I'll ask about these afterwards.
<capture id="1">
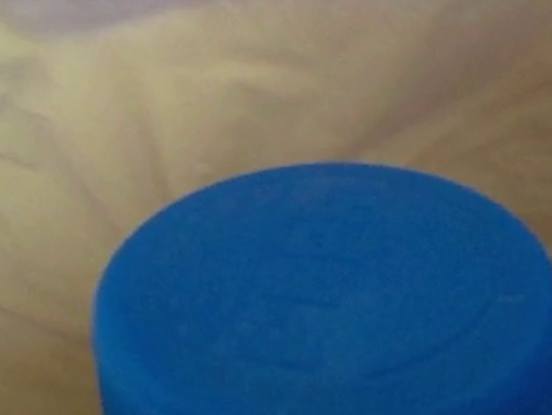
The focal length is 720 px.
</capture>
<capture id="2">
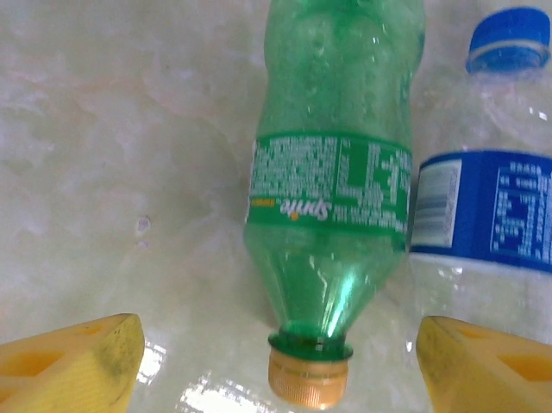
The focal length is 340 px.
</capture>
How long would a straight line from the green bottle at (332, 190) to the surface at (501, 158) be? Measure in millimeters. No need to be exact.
67 mm
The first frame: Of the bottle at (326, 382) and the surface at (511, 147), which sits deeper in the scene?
the surface at (511, 147)
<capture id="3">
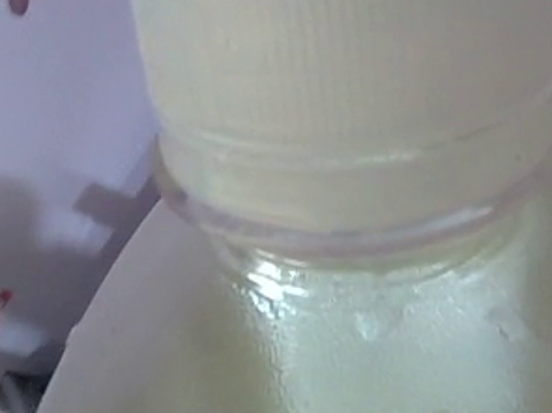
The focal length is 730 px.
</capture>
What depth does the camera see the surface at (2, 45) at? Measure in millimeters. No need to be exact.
605 mm
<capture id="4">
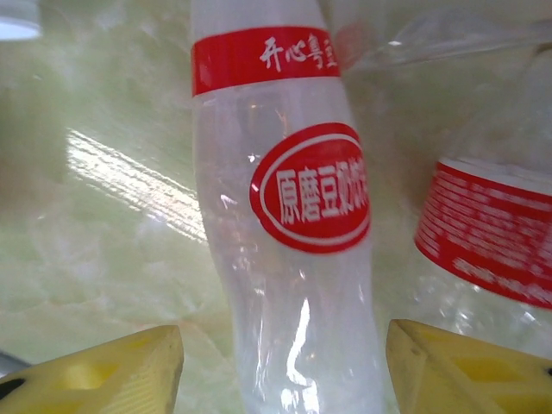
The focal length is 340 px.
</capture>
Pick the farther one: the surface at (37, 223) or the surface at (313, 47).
the surface at (37, 223)
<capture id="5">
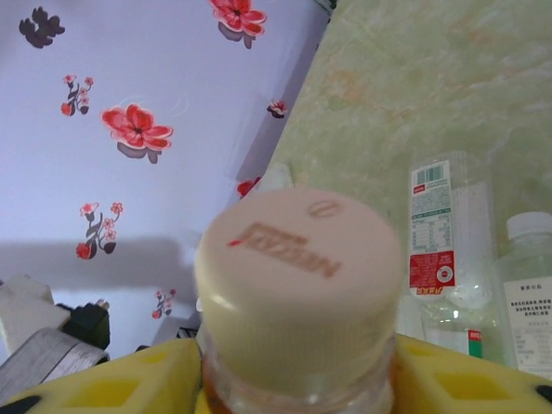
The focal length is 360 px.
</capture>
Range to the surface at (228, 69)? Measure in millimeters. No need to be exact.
670 mm
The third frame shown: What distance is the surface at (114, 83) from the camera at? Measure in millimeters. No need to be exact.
666 mm
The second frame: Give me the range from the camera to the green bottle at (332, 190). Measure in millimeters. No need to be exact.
106 mm
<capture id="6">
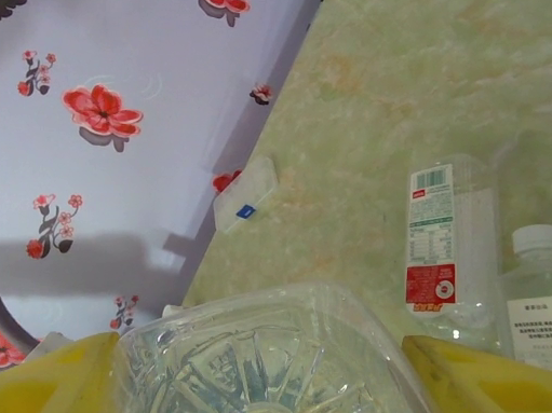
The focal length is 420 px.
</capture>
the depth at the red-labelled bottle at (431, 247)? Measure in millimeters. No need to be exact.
320 mm
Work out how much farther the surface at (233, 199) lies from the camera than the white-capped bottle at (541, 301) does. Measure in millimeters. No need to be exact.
405 mm
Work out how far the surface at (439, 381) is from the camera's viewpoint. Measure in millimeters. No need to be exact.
72 mm
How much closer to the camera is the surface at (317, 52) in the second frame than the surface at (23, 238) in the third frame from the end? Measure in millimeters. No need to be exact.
41 mm
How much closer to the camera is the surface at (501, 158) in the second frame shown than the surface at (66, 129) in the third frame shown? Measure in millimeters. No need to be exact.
541 mm
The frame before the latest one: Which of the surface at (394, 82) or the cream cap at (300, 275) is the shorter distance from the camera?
the cream cap at (300, 275)
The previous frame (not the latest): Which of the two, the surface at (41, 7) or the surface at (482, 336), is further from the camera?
the surface at (41, 7)
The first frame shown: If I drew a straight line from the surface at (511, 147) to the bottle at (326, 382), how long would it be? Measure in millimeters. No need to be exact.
114 mm
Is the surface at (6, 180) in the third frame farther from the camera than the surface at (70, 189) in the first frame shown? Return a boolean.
true
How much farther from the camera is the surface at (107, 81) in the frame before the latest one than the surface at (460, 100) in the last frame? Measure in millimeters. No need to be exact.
172 mm
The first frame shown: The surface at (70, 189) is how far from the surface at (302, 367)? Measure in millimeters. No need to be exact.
141 mm
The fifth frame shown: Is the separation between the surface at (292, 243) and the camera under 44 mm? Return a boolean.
false
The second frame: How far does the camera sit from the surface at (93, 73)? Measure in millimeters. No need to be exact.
155 mm
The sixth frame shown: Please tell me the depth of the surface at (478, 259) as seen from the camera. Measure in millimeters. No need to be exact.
302 mm
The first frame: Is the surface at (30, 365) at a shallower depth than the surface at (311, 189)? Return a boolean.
false
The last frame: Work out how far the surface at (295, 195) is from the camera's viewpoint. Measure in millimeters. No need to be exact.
563 mm
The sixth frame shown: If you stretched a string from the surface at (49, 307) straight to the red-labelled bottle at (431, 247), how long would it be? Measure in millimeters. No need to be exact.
608 mm
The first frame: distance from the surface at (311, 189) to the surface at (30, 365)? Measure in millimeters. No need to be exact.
181 mm
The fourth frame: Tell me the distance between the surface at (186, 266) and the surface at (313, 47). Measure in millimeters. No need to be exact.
112 mm
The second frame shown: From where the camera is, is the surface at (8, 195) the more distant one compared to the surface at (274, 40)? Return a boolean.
true
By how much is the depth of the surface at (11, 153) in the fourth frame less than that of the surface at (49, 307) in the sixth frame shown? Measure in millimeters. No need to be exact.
524 mm
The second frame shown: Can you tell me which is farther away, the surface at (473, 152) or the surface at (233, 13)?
the surface at (233, 13)
